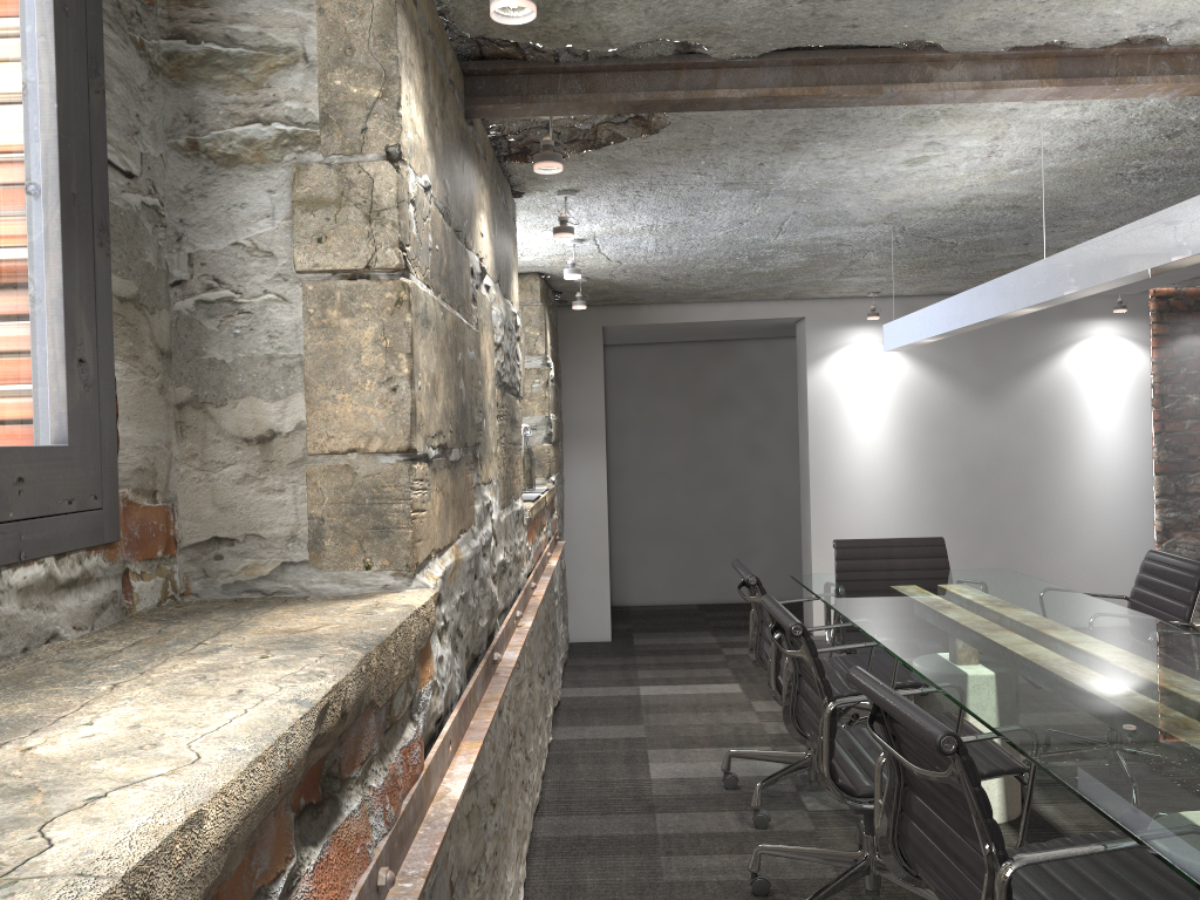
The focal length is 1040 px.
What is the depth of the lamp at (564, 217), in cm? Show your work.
Endpoints: (567, 188), (562, 239)
Actual size ≈ 17.4 cm
Size in pixels = √((567 − 562)² + (239 − 188)²) = 51 px
Distance = focal length × actual size / size in pixels = 1040 × 17.4 / 51 = 354.8 cm
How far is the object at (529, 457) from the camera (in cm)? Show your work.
Endpoints: (527, 424), (529, 490)
Actual size ≈ 29.4 cm
Size in pixels = √((529 − 527)² + (490 − 424)²) = 66 px
Distance = focal length × actual size / size in pixels = 1040 × 29.4 / 66 = 463.3 cm
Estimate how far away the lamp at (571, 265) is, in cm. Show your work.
Endpoints: (574, 238), (572, 280)
Actual size ≈ 17.9 cm
Size in pixels = √((574 − 572)² + (280 − 238)²) = 42 px
Distance = focal length × actual size / size in pixels = 1040 × 17.9 / 42 = 443.2 cm
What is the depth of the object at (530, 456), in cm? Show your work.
Endpoints: (525, 424), (530, 489)
Actual size ≈ 29.4 cm
Size in pixels = √((530 − 525)² + (489 − 424)²) = 65 px
Distance = focal length × actual size / size in pixels = 1040 × 29.4 / 65 = 470.4 cm
